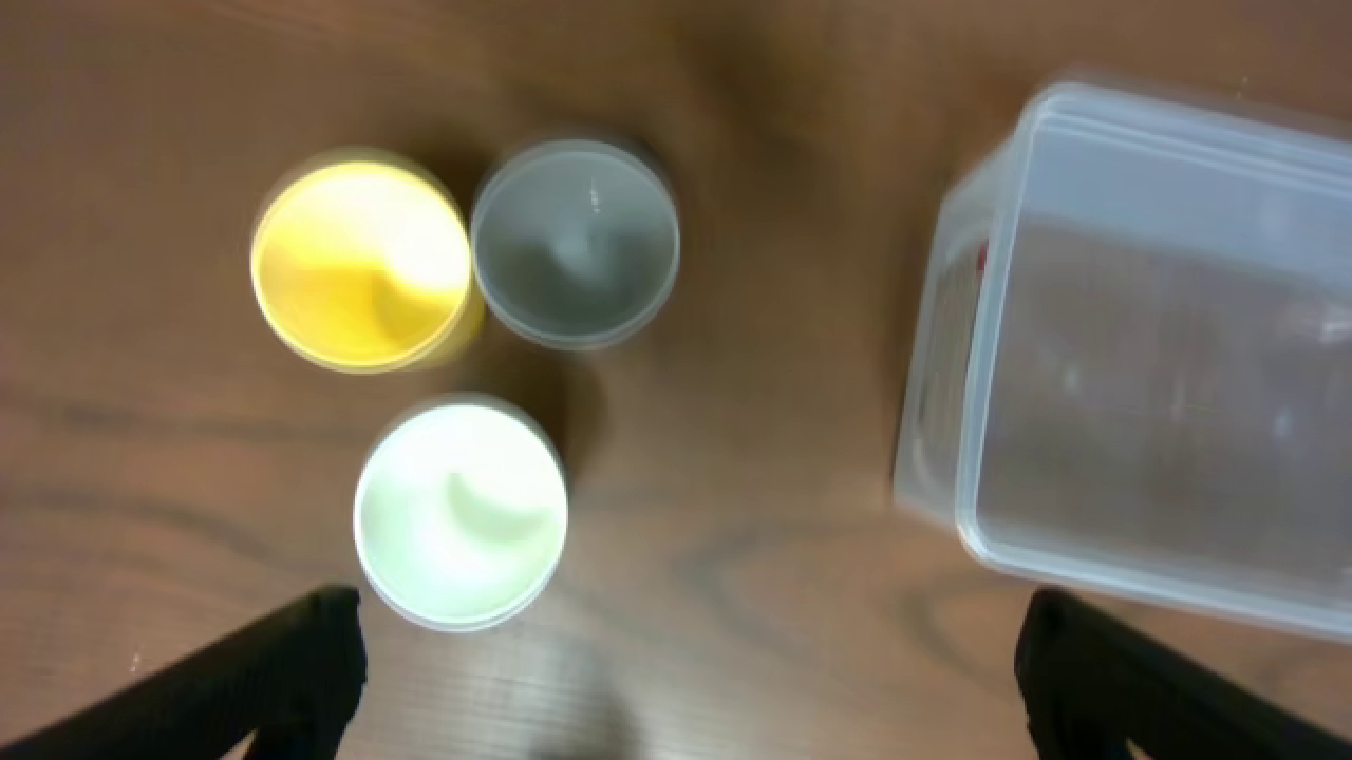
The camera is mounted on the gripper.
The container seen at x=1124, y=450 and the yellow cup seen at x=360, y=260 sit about 0.378 meters from each other.
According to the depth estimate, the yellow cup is 0.277 meters from the camera.
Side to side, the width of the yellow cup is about 0.076 meters.
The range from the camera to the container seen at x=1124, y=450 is 0.355 meters.
